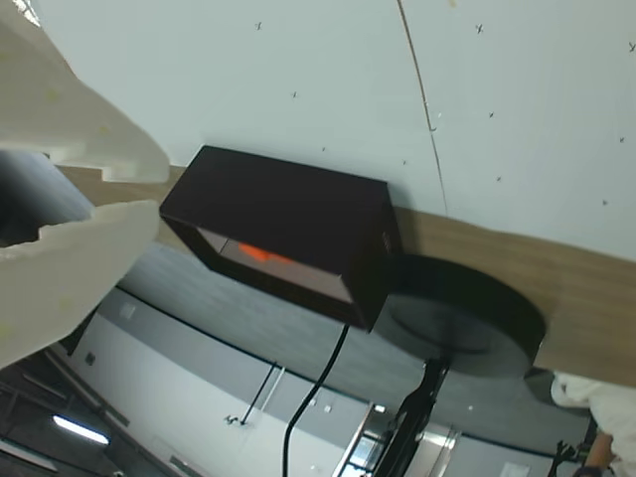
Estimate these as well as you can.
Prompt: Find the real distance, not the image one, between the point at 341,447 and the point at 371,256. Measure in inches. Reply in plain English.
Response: The point at 371,256 lies at a distance from the point at 341,447 of about 185.3 inches.

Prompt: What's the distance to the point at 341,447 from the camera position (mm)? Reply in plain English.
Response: The point at 341,447 sits 4334 millimetres from the camera.

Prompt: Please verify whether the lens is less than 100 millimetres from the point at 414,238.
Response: nope

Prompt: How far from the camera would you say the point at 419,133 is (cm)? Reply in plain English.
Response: Measured from the camera, the point at 419,133 is 21.0 centimetres away.

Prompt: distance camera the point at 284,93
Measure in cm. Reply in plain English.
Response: In this image, the depth of the point at 284,93 is roughly 23.3 centimetres.

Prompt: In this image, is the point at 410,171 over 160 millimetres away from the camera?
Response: yep

